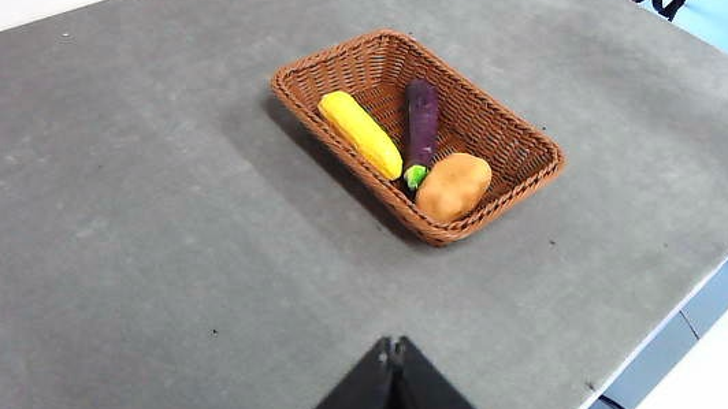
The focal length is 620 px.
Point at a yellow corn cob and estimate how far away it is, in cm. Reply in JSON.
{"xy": [360, 132], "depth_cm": 64.3}
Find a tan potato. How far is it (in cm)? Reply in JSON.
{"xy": [455, 186], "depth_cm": 60.3}
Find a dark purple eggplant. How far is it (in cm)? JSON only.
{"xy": [420, 123], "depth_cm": 68.1}
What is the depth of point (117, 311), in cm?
53.6
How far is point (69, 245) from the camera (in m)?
0.572
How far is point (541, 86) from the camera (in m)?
0.815
